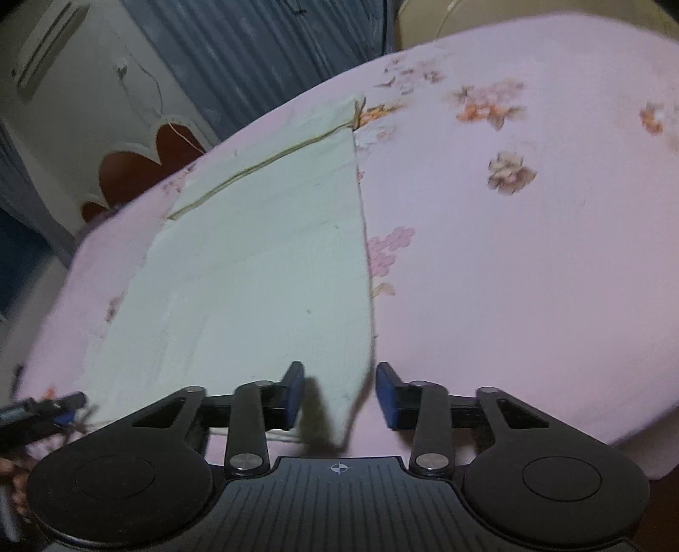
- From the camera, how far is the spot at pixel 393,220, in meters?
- ~0.234 m
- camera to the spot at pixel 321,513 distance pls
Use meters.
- ~0.045 m
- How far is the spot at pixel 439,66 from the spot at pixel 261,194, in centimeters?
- ~40.5 cm
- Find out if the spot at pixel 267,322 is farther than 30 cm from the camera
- No
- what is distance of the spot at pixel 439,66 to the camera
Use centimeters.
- ~44.7 cm
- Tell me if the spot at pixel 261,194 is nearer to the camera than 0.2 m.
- No
